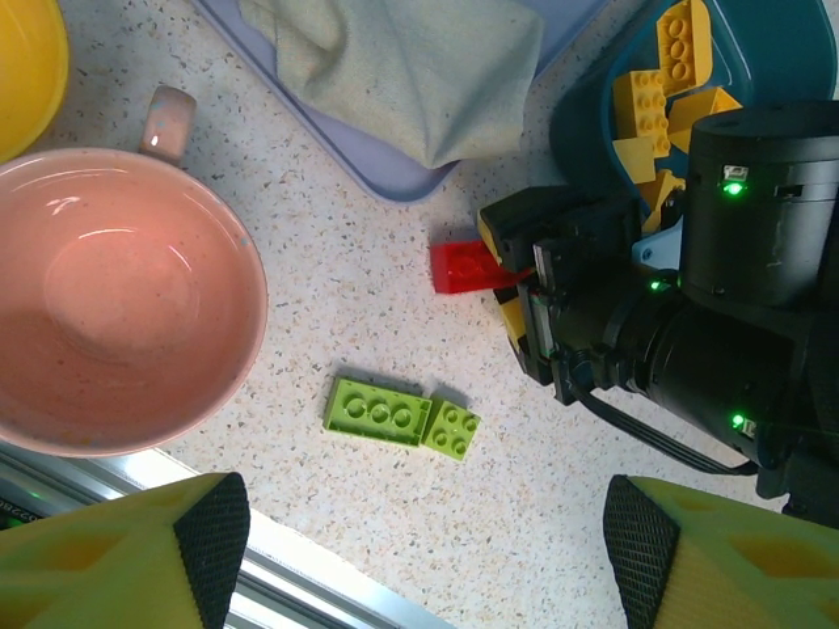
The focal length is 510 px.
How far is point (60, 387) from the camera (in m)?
0.217
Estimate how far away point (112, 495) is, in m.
0.267
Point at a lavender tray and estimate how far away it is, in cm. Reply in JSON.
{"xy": [395, 177], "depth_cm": 31.4}
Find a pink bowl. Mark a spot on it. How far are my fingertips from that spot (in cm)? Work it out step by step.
Where the fingertips would meet: at (426, 501), depth ≈ 9.3 cm
Pink bowl: at (117, 295), depth ≈ 24.9 cm
Ahead = object depth - fingertip depth = 24.9 - 9.3 = 15.6 cm
Right of the fingertips ≈ -15.0 cm
Down from the fingertips ≈ -4.3 cm
Total distance = √(ahead² + right² + down²) = √(15.6² + (-15.0)² + (-4.3)²) = 22.1 cm
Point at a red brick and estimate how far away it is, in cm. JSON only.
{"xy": [458, 266], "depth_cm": 31.5}
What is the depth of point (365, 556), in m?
0.330
